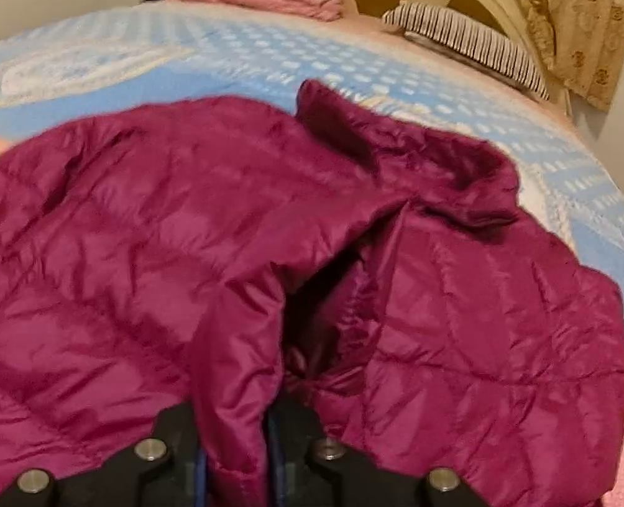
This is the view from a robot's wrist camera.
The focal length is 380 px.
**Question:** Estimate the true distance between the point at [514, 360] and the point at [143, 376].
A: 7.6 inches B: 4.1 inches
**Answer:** A: 7.6 inches

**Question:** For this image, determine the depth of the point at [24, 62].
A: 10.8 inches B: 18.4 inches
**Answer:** B: 18.4 inches

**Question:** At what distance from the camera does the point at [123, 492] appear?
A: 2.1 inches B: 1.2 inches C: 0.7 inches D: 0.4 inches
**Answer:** A: 2.1 inches

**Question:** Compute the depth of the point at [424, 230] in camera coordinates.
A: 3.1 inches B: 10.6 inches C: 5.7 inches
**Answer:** B: 10.6 inches

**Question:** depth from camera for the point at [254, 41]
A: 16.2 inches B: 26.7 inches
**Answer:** B: 26.7 inches

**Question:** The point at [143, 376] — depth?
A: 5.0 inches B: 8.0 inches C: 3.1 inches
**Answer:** A: 5.0 inches

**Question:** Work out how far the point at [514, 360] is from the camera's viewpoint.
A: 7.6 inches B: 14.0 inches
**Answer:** A: 7.6 inches

